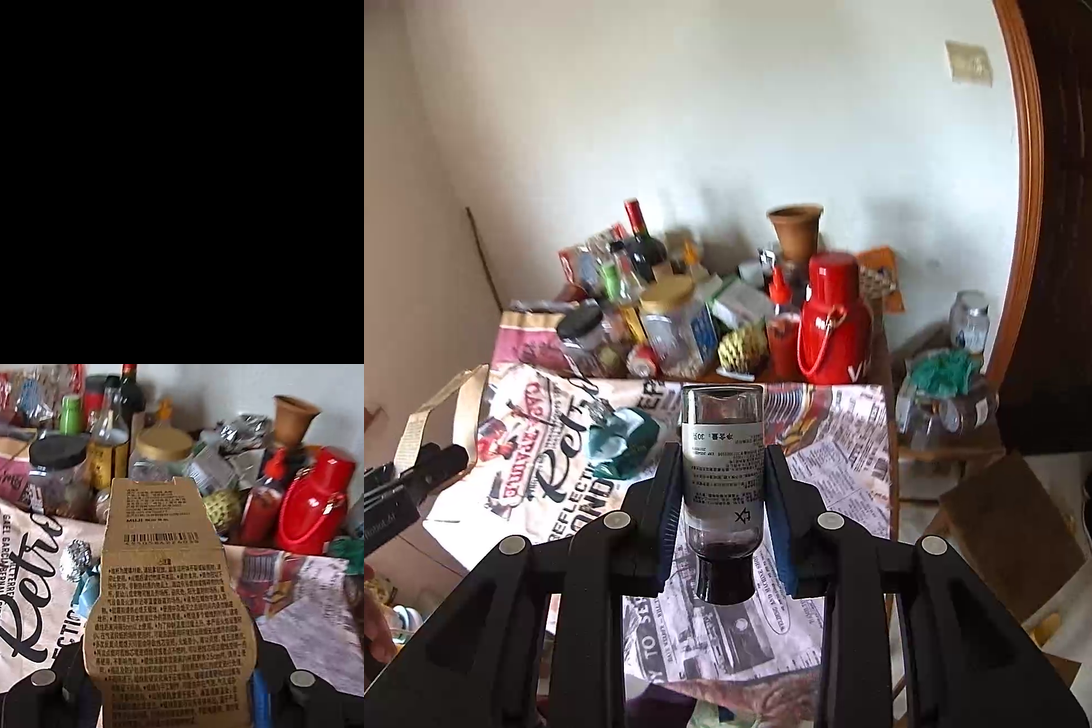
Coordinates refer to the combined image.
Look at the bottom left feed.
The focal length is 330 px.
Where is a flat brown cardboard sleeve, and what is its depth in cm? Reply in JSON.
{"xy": [167, 612], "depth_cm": 9.4}
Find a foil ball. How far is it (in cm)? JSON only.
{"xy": [74, 561], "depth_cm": 43.3}
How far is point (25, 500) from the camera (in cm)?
52.4
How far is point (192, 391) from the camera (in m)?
0.720
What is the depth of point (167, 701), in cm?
8.1
